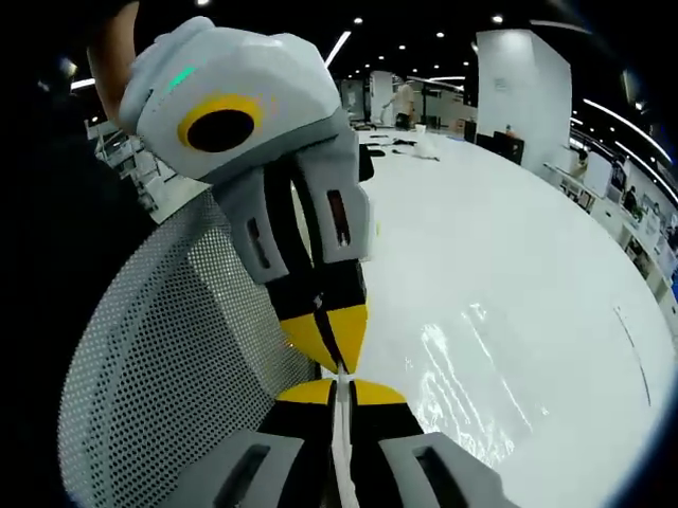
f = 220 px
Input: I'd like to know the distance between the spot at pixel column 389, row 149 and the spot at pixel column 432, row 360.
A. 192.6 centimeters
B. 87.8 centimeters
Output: B
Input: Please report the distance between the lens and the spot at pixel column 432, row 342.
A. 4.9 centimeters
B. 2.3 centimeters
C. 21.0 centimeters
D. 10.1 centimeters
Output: C
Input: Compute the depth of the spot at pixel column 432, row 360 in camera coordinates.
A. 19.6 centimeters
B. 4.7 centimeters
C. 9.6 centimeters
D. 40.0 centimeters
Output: A
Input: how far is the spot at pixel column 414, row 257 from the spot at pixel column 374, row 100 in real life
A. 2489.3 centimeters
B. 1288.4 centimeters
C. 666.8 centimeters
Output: C
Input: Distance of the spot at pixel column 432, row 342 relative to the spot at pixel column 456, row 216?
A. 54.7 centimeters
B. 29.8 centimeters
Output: B
